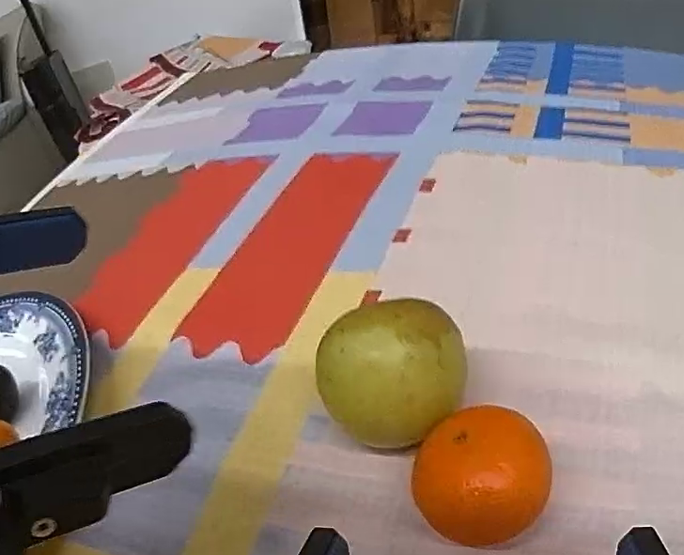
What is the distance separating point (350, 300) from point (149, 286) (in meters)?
0.122

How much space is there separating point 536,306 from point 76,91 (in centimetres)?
200.2

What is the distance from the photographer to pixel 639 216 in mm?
272

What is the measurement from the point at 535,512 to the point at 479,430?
0.091ft

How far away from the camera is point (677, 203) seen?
0.276 meters

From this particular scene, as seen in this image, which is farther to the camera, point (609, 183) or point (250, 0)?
point (250, 0)

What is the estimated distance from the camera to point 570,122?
37.0 cm

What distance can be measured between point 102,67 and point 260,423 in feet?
6.611

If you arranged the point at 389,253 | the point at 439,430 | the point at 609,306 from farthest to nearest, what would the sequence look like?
the point at 389,253, the point at 609,306, the point at 439,430

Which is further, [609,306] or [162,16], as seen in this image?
[162,16]

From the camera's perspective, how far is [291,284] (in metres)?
0.280

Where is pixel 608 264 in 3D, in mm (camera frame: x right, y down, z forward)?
(120, -9, 246)

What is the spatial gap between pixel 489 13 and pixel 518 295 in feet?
1.490

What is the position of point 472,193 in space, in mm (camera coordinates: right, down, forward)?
(70, -47, 313)

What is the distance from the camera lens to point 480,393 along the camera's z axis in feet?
0.668

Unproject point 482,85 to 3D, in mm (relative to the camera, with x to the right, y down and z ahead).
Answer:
(106, -159, 446)

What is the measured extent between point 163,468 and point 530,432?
9.8 centimetres

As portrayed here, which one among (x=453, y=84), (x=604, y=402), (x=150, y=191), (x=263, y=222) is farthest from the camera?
(x=453, y=84)

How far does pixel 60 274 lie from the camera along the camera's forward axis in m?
0.353

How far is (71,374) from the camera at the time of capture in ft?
0.813

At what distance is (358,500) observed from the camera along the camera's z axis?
18.1 centimetres

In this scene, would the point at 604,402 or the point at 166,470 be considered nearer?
the point at 166,470

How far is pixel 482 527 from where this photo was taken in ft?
0.466
